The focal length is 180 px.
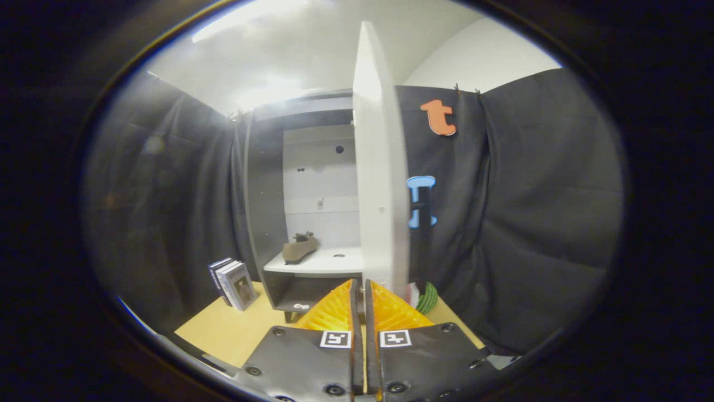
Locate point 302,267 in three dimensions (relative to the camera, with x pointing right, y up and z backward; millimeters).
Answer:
(-187, -212, -522)

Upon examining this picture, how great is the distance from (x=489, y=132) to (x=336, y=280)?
1095 millimetres

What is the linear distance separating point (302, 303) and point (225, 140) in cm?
112.4

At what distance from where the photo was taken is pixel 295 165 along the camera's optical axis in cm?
74.2

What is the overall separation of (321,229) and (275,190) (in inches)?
10.77

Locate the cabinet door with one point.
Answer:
[379, 167]

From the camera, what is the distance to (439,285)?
89.9 cm

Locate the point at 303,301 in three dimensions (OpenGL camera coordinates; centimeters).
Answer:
(-22.1, -40.4, -58.5)

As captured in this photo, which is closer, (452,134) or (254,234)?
(254,234)

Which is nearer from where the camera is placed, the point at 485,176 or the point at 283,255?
the point at 283,255

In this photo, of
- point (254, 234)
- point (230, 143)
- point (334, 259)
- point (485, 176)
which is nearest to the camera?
point (254, 234)

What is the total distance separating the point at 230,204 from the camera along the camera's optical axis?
0.898 m

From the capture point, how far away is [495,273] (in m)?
0.704

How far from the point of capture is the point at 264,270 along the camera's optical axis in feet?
1.663

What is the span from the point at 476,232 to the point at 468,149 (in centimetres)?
48.1

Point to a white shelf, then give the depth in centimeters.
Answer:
[321,262], 57.0 centimeters

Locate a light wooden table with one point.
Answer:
(223, 330)

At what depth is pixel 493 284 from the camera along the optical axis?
0.711 metres

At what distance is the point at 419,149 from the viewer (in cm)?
81.6

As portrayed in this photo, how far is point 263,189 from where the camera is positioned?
55.5cm
